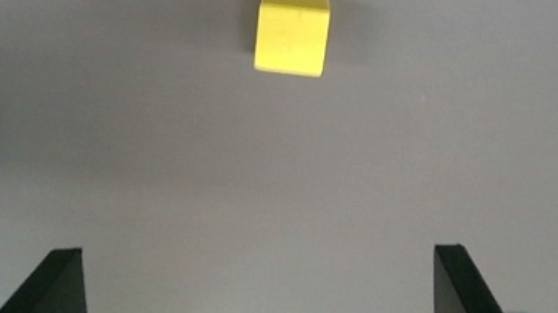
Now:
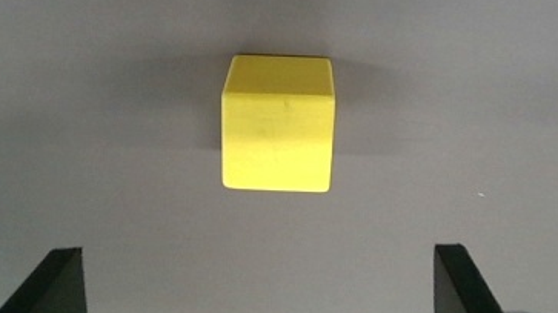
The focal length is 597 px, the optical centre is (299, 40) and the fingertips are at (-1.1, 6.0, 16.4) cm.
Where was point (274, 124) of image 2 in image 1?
[290, 27]
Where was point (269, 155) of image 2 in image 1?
[285, 48]
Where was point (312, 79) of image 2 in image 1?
[317, 0]
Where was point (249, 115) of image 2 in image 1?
[274, 19]
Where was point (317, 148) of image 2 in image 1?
[317, 46]
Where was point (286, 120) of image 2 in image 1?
[298, 25]
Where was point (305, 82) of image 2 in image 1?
[312, 1]
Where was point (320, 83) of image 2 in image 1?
[322, 4]
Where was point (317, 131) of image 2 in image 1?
[318, 35]
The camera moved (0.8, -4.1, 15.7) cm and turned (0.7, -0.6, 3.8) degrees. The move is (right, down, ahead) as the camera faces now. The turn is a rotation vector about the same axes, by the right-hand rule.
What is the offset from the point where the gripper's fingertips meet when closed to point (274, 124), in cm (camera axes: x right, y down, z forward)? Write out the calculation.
Match in image 1: (290, 27)
Lens distortion: small
Without the rotation = (290, 27) rotated by (-0.7, 0.6, -3.8) degrees = (296, 35)
Shift in y = 35 - 124 = -89 px
Pixels from centre = 35 - 40 = -5 px
Depth = (focal length * move down - pixels from centre * move ahead) / shift = (597 * (-4.1) - (-5) * 15.7) / (-89) = (-2447.7 - (-78.5)) / (-89) = -2369.2 / (-89) = 26.6 cm
Right of the camera = (x - centre x) * depth / focal length = (274 - 299) * 26.6 / 597 = -1.1 cm
Down from the camera = (y - centre y) * depth / focal length = (124 - 40) * 26.6 / 597 = 3.7 cm
From the fingertips = (right, down, depth) - fingertips = (-1.1, 3.7, 26.6) - (-1.1, 6.0, 16.4) = (0.0, -2.3, 10.2) cm
Between the fingers? no
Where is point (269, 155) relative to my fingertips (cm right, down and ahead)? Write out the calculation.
Match in image 1: (285, 48)
Lens distortion: small
Without the rotation = (285, 48) rotated by (-0.7, 0.6, -3.8) degrees = (292, 56)
Shift in y = 56 - 155 = -99 px
Pixels from centre = 56 - 40 = 16 px
Depth = (focal length * move down - pixels from centre * move ahead) / shift = (597 * (-4.1) - 16 * 15.7) / (-99) = (-2447.7 - 251.2) / (-99) = -2698.9 / (-99) = 27.3 cm
Right of the camera = (x - centre x) * depth / focal length = (269 - 299) * 27.3 / 597 = -1.4 cm
Down from the camera = (y - centre y) * depth / focal length = (155 - 40) * 27.3 / 597 = 5.3 cm
From the fingertips = (right, down, depth) - fingertips = (-1.4, 5.3, 27.3) - (-1.1, 6.0, 16.4) = (-0.3, -0.7, 10.9) cm
Between the fingers? no
